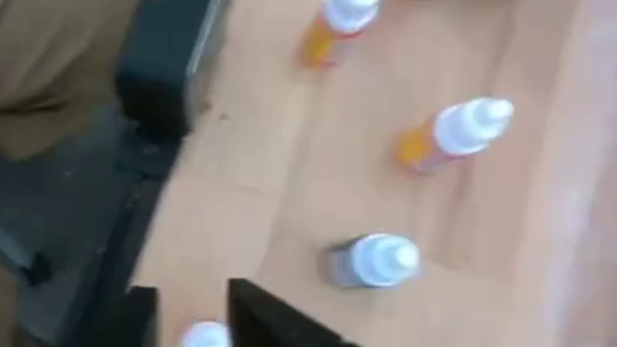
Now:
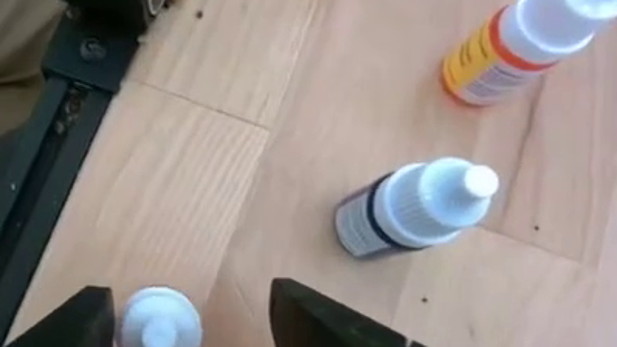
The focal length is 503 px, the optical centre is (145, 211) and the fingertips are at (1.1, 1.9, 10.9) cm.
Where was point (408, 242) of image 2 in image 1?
[371, 283]
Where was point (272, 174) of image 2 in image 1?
[281, 229]
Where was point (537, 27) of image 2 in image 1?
[452, 138]
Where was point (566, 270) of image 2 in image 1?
[488, 287]
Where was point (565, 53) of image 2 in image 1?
[473, 151]
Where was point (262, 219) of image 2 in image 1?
[277, 262]
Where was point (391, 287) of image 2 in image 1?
[365, 307]
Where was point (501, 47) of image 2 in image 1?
[432, 144]
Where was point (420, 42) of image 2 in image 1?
[383, 126]
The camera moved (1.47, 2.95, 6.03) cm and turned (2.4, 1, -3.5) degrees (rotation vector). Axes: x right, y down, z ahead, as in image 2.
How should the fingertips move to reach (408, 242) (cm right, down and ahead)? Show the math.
Match in image 1: (371, 283)
Lens distortion: small
Without the rotation = (371, 283) rotated by (-2.4, -1, 3.5) degrees = (357, 317)
Parallax in y = 317 - 242 = 75 px
Pixels from centre = 317 - 211 = 106 px
Depth = (focal length · move down - pixels from centre · move ahead) / parallax = (503 · 2.95 - 106 · 6.03) / 75 = (1483.85 - 639.18) / 75 = 844.67 / 75 = 11.3 cm
Right of the camera = (x - centre x) · depth / focal length = (408 - 145) · 11.3 / 503 = 5.9 cm
Down from the camera = (y - centre y) · depth / focal length = (242 - 211) · 11.3 / 503 = 0.7 cm
From the fingertips = (right, down, depth) - fingertips = (5.9, 0.7, 11.3) - (1.1, 1.9, 10.9) = (4.8, -1.2, 0.4) cm
Would closing now pinch that exact spot? maybe
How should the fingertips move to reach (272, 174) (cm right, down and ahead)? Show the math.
Match in image 1: (281, 229)
Lens distortion: small
Without the rotation = (281, 229) rotated by (-2.4, -1, 3.5) degrees = (270, 258)
Parallax in y = 258 - 174 = 84 px
Pixels from centre = 258 - 211 = 47 px
Depth = (focal length · move down - pixels from centre · move ahead) / parallax = (503 · 2.95 - 47 · 6.03) / 84 = (1483.85 - 283.41) / 84 = 1200.44 / 84 = 14.3 cm
Right of the camera = (x - centre x) · depth / focal length = (272 - 145) · 14.3 / 503 = 3.6 cm
Down from the camera = (y - centre y) · depth / focal length = (174 - 211) · 14.3 / 503 = -1.1 cm
From the fingertips = (right, down, depth) - fingertips = (3.6, -1.1, 14.3) - (1.1, 1.9, 10.9) = (2.5, -3.0, 3.4) cm
Would closing now pinch that exact spot? no
